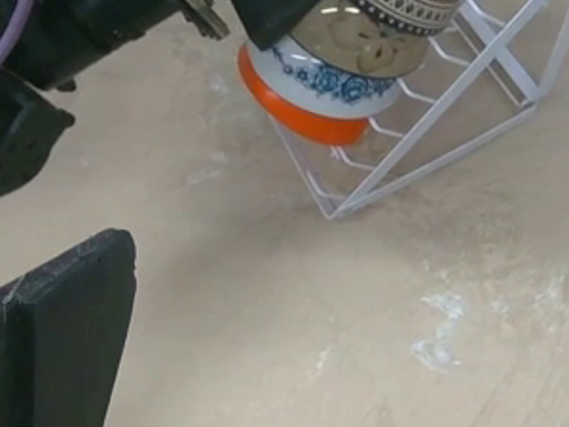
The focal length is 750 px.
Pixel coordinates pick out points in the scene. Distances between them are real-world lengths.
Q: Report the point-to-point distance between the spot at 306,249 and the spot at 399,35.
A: about 20.3 cm
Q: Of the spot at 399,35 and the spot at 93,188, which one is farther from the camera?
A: the spot at 93,188
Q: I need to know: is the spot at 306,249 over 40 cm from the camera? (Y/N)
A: Y
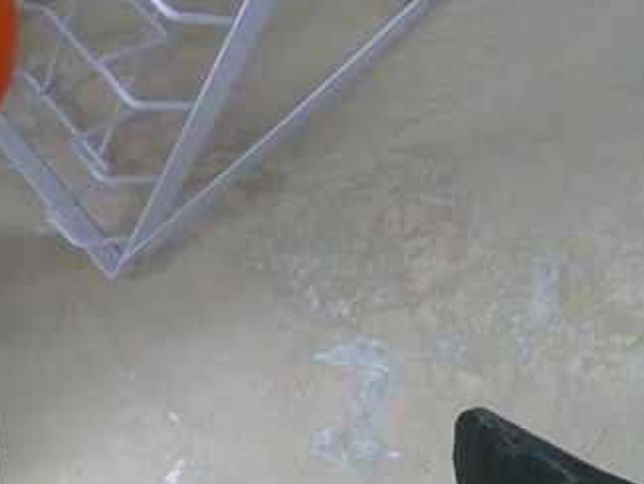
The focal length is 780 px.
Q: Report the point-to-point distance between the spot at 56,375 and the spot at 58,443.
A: about 3.2 cm
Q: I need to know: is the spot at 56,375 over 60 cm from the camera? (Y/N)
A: N
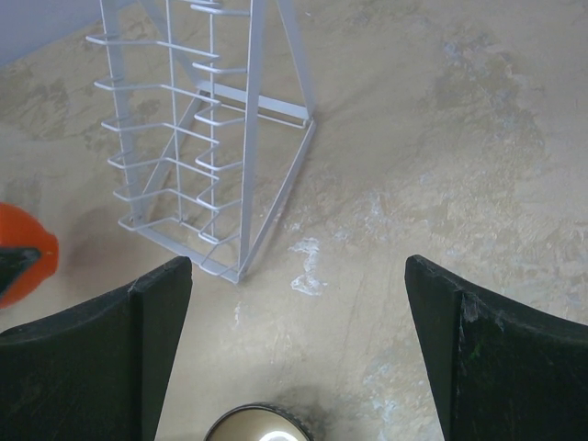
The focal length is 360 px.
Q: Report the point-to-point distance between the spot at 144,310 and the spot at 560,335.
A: about 10.5 cm
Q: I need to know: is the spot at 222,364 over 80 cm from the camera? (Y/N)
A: N
